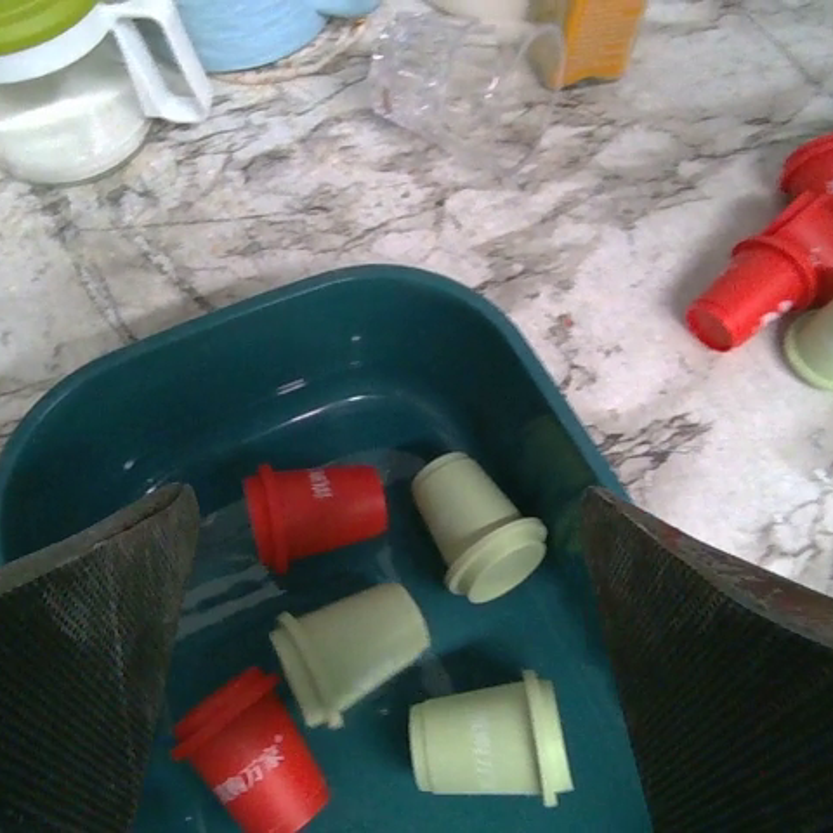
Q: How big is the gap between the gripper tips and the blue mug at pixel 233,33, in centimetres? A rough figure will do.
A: 28
